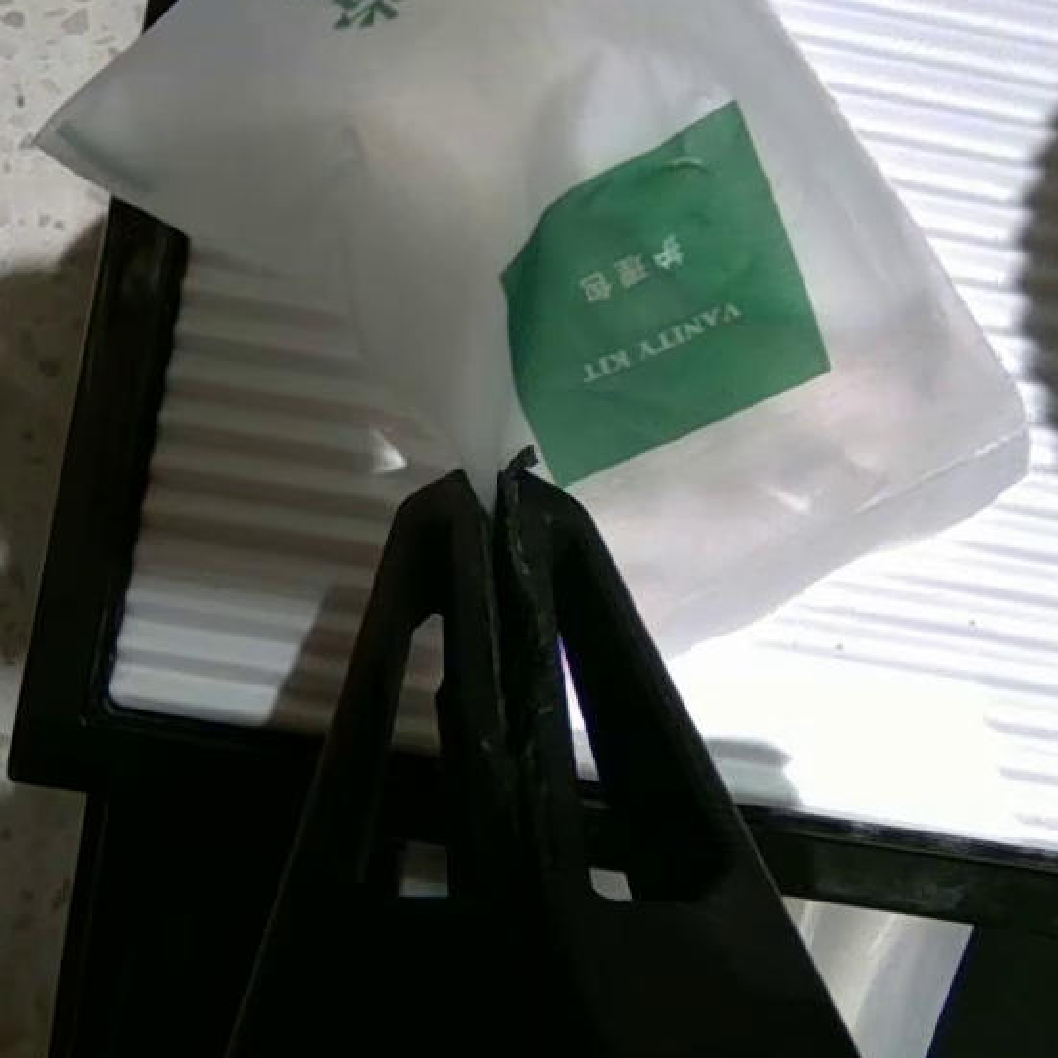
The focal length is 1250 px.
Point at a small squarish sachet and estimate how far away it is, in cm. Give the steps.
Pixel: (653, 290)
Opposite edges: (434, 423), (769, 8)
Size in pixels = √((769 - 434)² + (423 - 8)²) = 533 px
True size ≈ 5.6 cm
Depth = focal length · true size / size in pixels = 1250 · 5.6 / 533 = 13.1 cm
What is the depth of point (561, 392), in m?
0.132
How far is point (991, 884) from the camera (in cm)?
14.6
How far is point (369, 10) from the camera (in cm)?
12.5
